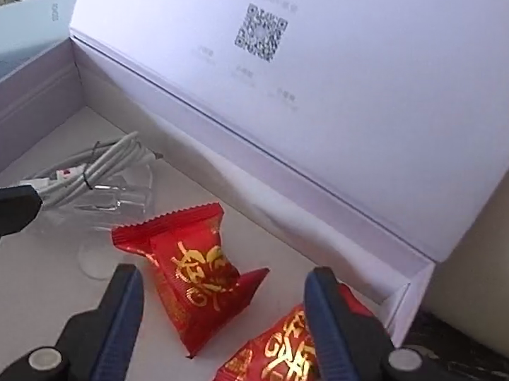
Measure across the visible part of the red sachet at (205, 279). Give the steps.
Actual size ≈ 5.6 cm
Endpoints: (162, 216), (232, 318)
Size in the image = √((232 − 162)² + (318 − 216)²) = 124 px
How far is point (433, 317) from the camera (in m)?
0.201
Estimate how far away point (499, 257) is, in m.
0.162
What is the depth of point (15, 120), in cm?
22.6
